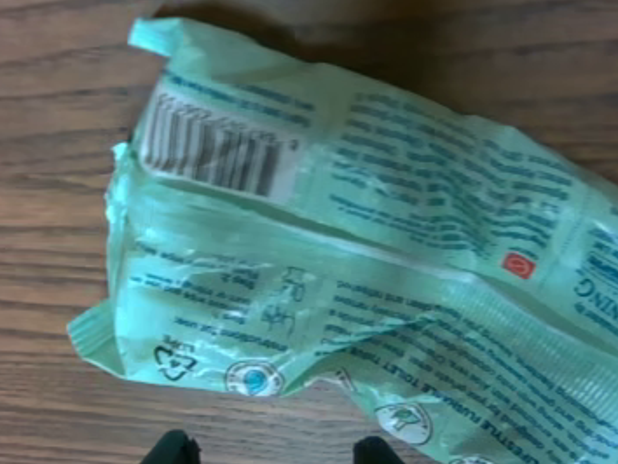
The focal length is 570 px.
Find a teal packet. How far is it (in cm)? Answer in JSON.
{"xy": [362, 243], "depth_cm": 10.1}
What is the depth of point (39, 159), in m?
0.126
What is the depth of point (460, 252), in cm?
9.9
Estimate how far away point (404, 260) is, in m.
0.102
